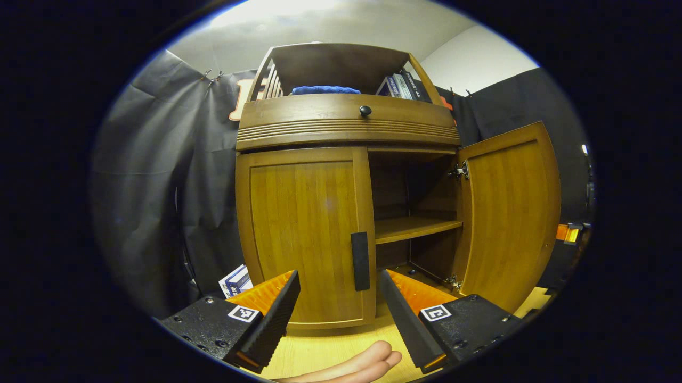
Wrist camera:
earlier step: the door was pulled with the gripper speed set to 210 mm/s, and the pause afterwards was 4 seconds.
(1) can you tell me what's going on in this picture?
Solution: a two-jawed gripper is in front of a wooden cabinet with one door open, and someone's bare foot is on the floor below.
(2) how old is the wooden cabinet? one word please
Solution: unknown
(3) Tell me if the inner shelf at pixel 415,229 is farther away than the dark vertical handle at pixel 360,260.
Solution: yes
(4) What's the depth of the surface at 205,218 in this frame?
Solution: about 53 cm
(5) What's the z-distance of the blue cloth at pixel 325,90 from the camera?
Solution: about 35 cm
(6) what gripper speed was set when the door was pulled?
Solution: the gripper speed was set to 210 mm/s.
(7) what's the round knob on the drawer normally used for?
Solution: it's for gripping to pull the drawer open or push it shut.
